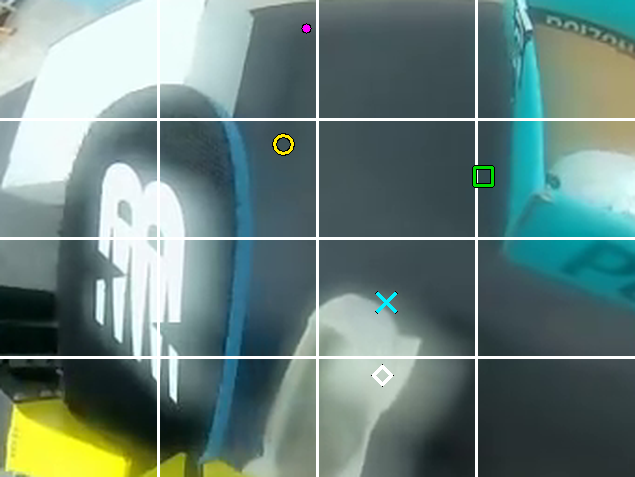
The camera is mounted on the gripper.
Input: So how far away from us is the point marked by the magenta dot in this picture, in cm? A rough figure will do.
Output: 46
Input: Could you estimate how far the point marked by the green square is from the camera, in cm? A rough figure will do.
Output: 35
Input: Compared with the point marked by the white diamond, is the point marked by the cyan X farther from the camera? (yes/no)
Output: yes
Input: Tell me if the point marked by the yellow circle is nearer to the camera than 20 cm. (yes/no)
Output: no
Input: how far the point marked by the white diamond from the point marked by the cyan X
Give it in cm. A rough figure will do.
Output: 8
